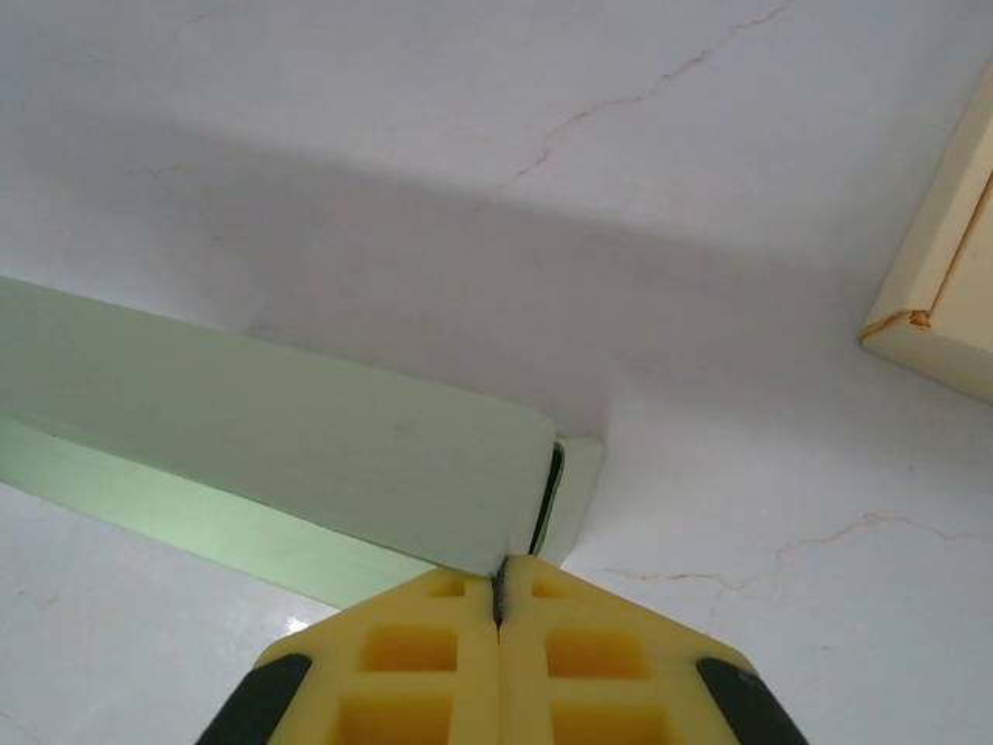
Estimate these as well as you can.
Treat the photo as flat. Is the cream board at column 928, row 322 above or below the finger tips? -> above
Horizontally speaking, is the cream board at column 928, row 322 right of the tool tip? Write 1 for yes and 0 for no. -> 1
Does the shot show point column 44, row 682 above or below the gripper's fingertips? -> below
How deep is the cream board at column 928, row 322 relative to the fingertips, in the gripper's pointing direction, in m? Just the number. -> 0.074
